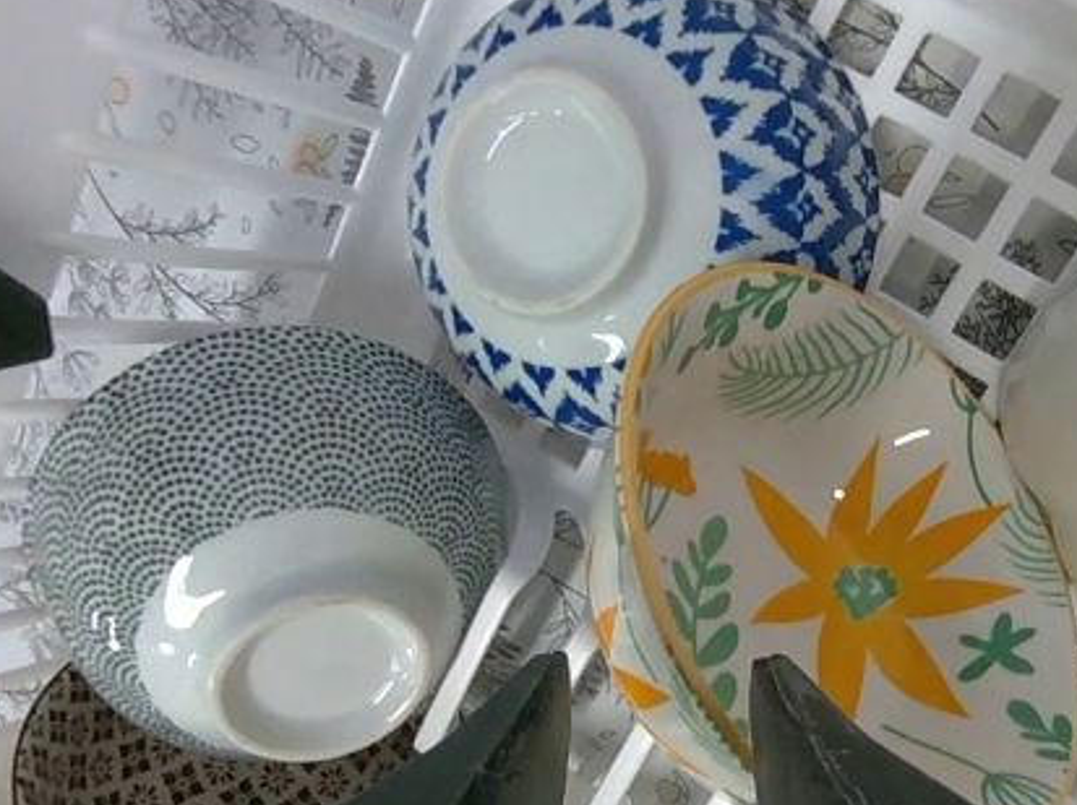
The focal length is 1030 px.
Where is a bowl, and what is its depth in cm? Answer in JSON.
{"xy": [645, 126], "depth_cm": 20.1}
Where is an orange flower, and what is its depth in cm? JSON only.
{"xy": [872, 582], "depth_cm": 21.5}
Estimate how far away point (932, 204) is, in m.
0.237
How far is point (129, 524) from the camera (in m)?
0.215
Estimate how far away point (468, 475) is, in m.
0.243
